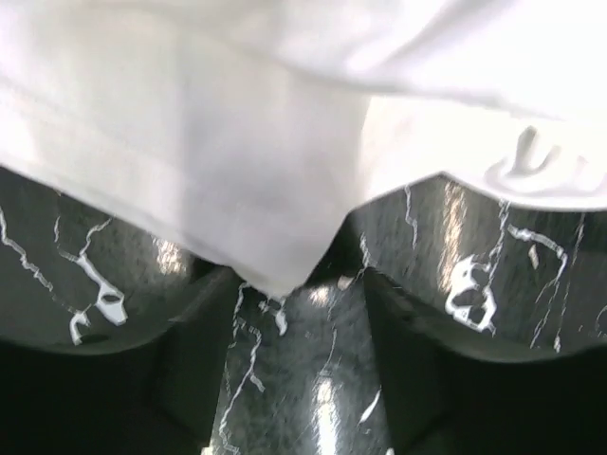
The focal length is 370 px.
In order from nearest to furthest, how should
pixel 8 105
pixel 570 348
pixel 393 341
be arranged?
pixel 393 341, pixel 8 105, pixel 570 348

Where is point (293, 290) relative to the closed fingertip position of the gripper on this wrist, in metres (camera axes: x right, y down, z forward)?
(-0.003, 0.006, 0.009)

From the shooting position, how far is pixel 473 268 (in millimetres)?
168

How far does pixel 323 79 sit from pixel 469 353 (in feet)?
0.347

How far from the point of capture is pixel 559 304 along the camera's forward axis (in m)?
0.181

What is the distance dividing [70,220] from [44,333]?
51mm

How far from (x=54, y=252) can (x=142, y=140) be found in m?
0.056

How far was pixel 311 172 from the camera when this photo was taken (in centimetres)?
14.4

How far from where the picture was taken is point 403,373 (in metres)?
0.092

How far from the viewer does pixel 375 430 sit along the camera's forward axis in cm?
18.9

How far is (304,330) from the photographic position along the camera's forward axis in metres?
0.165

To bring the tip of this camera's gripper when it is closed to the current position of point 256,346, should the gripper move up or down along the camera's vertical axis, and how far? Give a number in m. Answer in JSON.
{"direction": "down", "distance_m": 0.032}

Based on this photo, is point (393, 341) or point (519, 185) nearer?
point (393, 341)

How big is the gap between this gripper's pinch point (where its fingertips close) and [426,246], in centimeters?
5.7

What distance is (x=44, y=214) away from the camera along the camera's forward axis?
136 mm

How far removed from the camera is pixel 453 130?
147 mm

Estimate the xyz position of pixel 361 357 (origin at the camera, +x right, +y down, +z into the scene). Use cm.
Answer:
(2.7, 6.0, 17.4)

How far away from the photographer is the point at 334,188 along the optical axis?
14.7 cm

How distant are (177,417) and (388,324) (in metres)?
0.062

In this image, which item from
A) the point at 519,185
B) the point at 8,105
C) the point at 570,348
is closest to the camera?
the point at 8,105

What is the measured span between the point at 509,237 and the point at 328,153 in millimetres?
92

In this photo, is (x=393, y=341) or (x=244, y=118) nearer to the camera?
(x=393, y=341)

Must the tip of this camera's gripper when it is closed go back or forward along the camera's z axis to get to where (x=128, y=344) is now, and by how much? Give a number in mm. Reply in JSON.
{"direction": "back", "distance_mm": 78}

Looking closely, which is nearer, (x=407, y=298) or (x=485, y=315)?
(x=407, y=298)

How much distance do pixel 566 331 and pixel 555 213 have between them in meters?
0.066

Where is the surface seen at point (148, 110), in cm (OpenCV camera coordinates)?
(-5.5, -4.3, 13.0)

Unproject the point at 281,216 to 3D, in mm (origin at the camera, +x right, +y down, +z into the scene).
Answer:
(-9, -6, 148)
